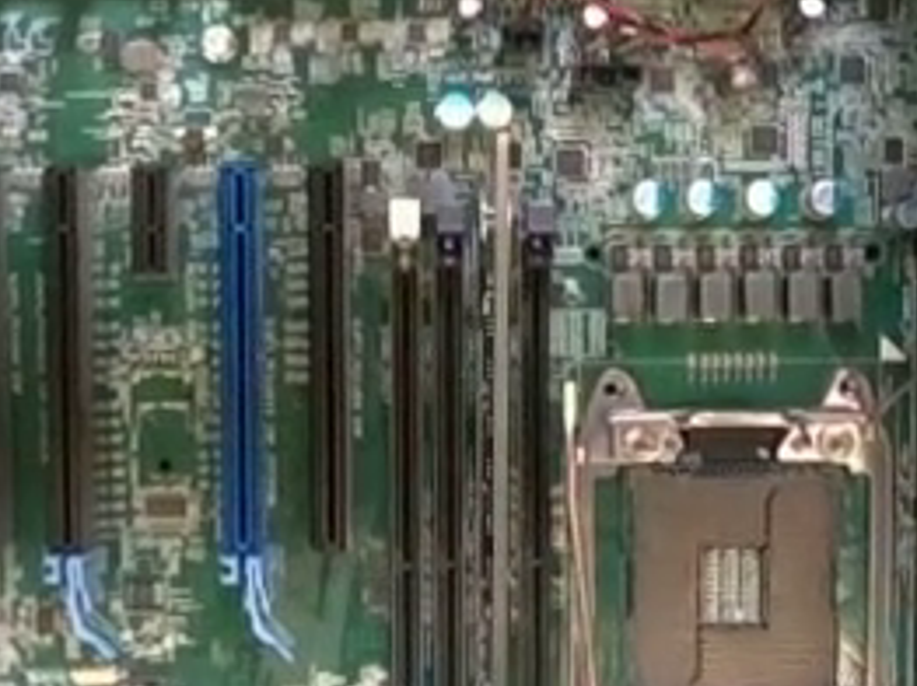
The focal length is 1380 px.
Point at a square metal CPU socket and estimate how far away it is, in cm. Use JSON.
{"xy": [729, 547], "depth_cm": 32.7}
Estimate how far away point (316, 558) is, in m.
0.33
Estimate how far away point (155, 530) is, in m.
0.33
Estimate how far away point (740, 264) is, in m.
0.32
